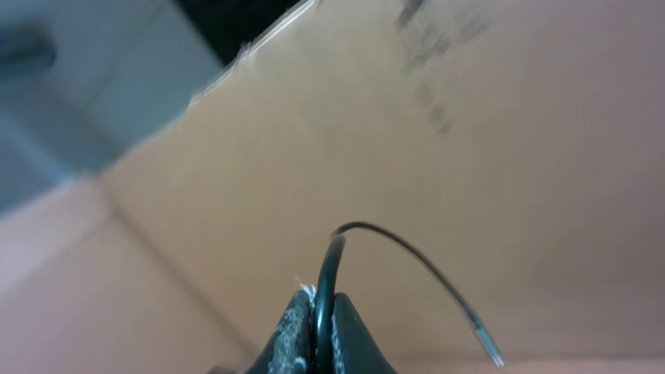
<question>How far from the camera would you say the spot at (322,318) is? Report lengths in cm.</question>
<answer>approx. 7.9 centimeters</answer>
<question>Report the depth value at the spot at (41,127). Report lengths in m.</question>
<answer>approx. 2.619 meters</answer>
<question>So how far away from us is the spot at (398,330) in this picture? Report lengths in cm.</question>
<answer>approx. 77.2 centimeters</answer>
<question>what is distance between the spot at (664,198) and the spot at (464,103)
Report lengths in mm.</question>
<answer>approx. 272 millimeters</answer>
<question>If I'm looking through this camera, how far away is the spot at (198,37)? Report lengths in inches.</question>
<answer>approx. 87.7 inches</answer>
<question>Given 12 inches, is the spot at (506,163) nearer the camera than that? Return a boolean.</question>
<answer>false</answer>
